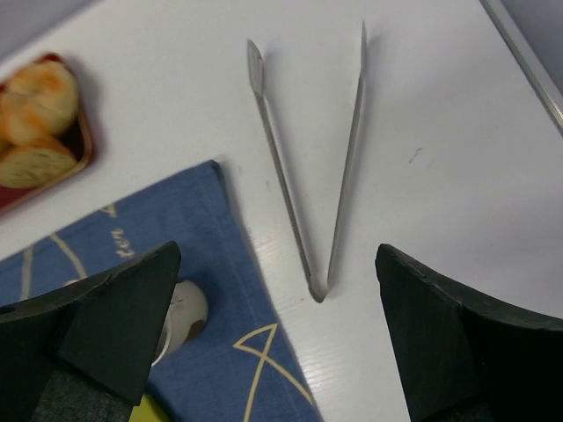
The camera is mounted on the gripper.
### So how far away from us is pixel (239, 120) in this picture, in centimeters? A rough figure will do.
38 centimeters

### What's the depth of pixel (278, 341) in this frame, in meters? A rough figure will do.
0.35 meters

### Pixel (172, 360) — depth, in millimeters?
367 millimeters

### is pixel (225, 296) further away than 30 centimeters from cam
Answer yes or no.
yes

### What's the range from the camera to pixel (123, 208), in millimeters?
397 millimeters

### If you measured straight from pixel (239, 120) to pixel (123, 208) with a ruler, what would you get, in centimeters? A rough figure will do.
17 centimeters

